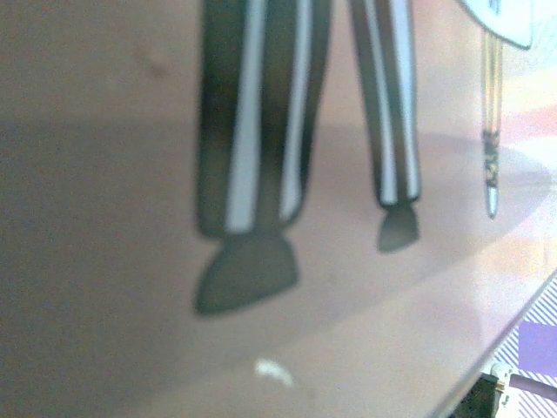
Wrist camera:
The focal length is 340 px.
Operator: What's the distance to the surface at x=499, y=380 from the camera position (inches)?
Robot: ~6.3 inches
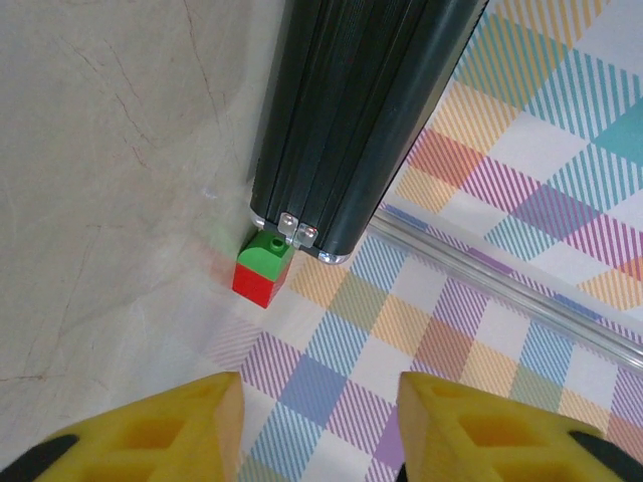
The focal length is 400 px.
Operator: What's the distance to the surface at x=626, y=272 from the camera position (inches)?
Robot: ~23.4 inches
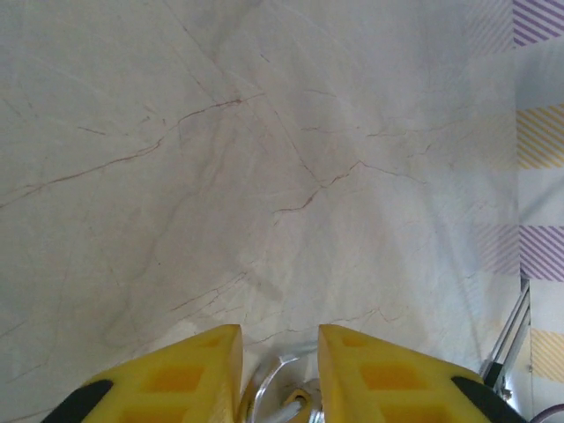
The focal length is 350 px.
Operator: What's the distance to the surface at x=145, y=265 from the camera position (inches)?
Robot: ~4.0 inches
